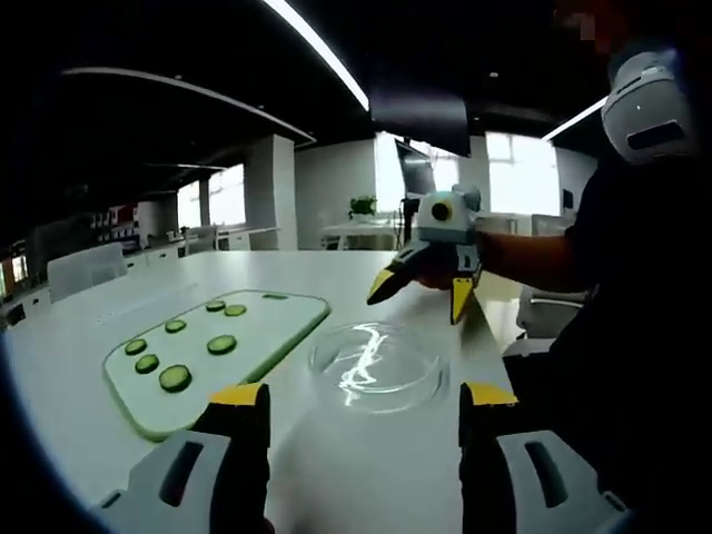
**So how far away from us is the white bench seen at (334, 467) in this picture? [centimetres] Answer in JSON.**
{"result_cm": 9.2}

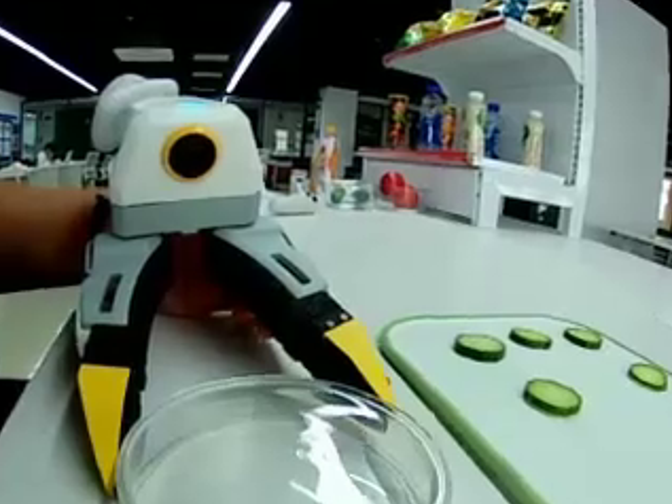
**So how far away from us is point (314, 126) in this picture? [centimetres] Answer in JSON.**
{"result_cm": 657.8}

